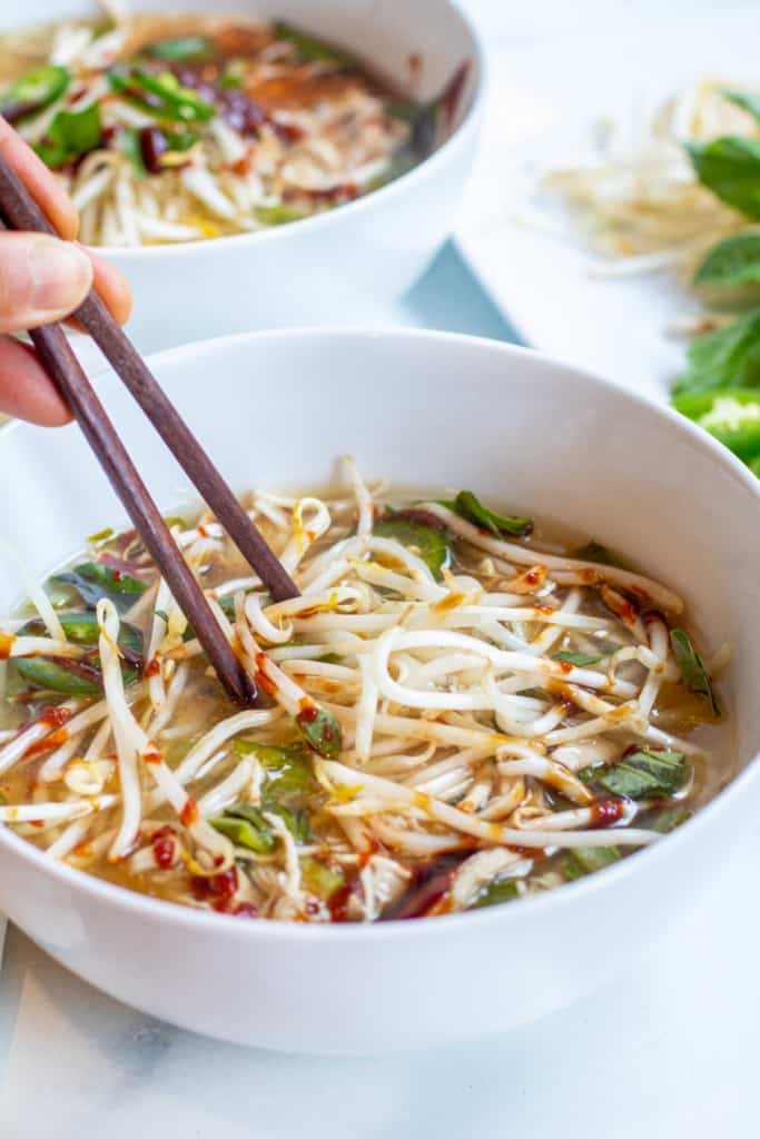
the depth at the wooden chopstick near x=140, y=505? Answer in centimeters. Around 45.7 cm.
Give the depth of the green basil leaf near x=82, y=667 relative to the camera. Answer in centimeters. Around 48.5 cm.
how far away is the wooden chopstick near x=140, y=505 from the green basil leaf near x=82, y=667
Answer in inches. Around 2.0 in.
